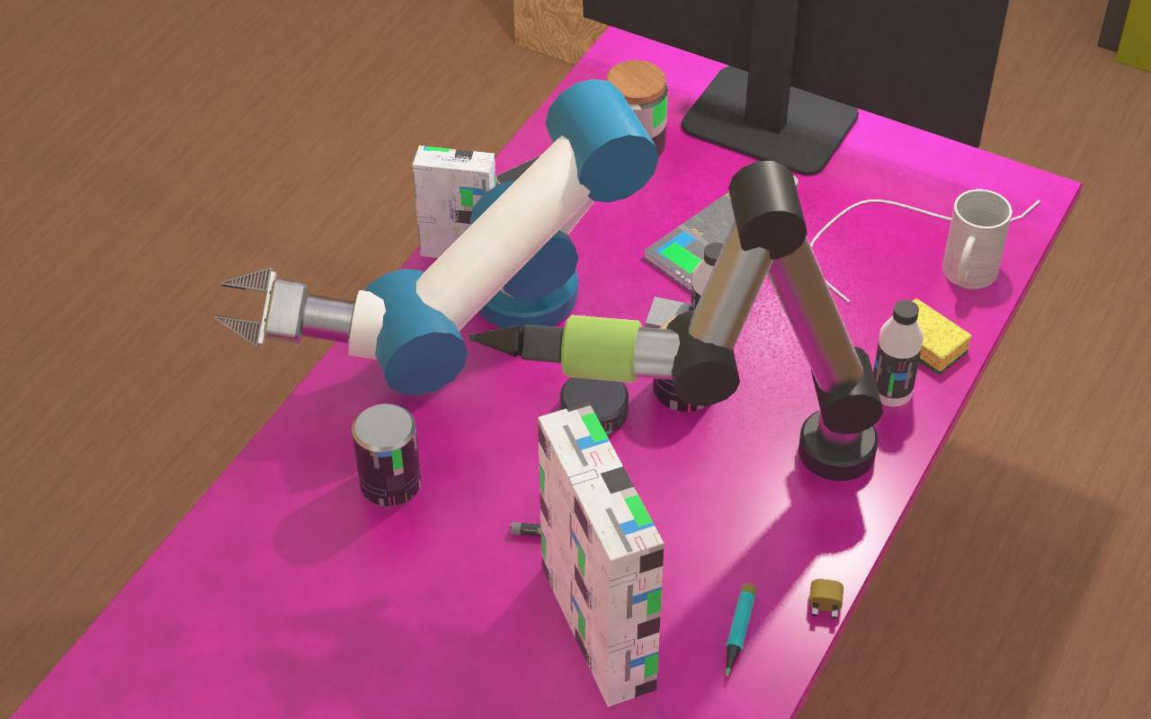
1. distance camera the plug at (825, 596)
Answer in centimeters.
212 cm
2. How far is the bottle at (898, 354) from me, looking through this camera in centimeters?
228 cm
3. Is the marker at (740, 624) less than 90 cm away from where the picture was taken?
no
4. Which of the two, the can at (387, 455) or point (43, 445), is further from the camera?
point (43, 445)
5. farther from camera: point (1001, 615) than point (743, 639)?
yes
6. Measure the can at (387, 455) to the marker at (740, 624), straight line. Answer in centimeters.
45 cm
